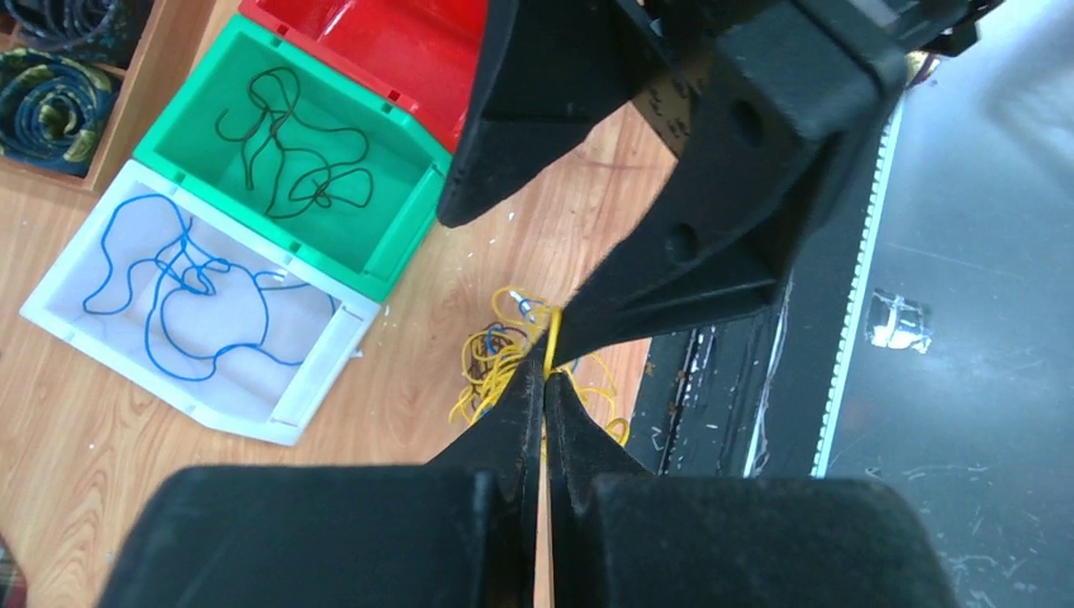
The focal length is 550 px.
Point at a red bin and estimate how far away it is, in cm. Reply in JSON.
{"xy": [381, 38], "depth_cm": 45.3}
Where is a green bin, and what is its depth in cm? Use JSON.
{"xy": [409, 227], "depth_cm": 40.4}
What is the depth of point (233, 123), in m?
0.407
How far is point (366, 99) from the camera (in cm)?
37.0
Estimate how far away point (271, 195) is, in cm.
43.2
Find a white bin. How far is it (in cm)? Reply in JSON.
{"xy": [332, 373], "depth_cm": 39.7}
